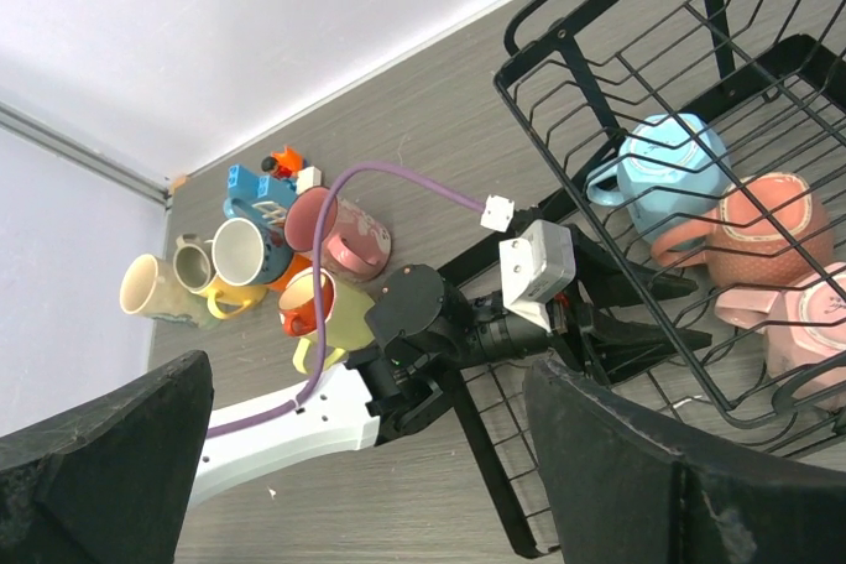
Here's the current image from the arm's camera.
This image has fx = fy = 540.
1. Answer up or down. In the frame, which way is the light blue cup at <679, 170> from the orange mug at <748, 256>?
up
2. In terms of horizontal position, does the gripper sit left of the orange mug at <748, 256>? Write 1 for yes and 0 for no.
1
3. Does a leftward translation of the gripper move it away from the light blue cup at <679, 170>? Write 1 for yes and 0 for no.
1
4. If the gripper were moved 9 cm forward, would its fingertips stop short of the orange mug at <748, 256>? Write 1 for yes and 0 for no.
1
